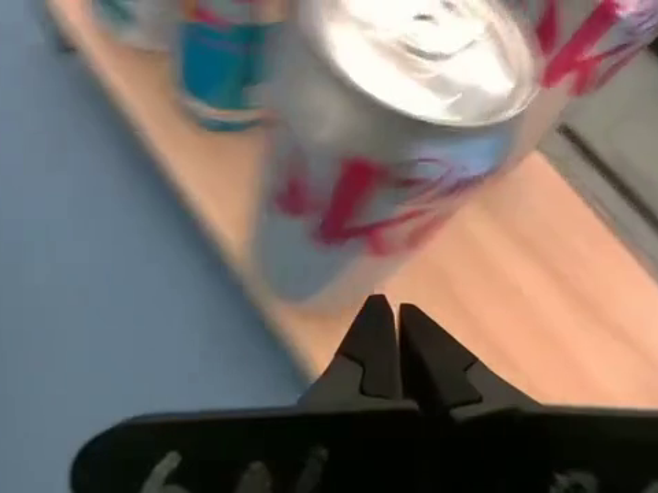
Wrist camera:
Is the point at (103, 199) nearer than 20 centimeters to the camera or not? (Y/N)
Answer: N
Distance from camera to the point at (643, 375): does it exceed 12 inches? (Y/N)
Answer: N
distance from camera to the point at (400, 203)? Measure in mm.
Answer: Depth: 110 millimeters.
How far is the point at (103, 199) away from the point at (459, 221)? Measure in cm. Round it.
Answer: I'd say 19 centimeters.
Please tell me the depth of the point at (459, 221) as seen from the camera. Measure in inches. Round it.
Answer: I'd estimate 9 inches.
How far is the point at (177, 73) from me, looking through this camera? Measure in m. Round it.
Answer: Estimated at 0.19 meters.
